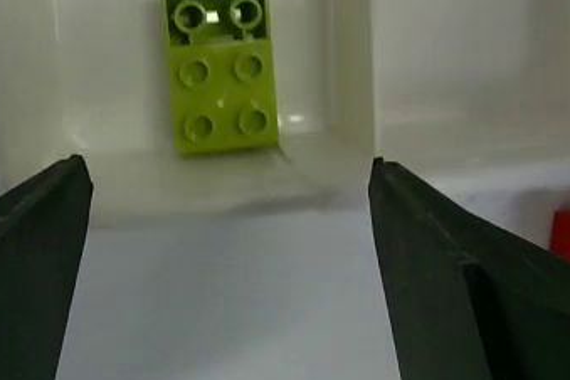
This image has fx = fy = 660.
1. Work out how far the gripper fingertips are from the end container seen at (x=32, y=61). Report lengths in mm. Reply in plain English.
70 mm from the fingertips.
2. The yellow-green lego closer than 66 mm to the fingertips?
yes
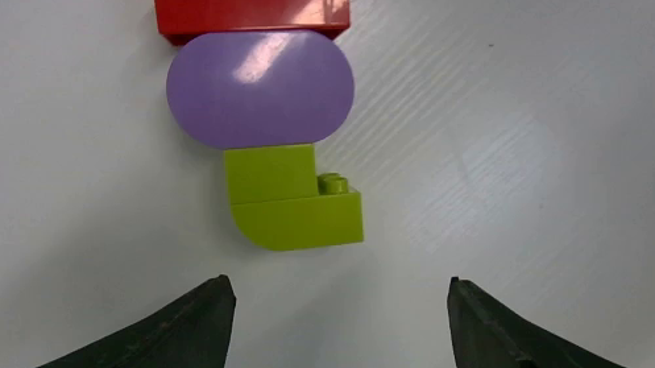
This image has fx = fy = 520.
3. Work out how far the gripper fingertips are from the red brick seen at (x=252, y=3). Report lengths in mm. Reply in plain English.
98 mm from the fingertips.
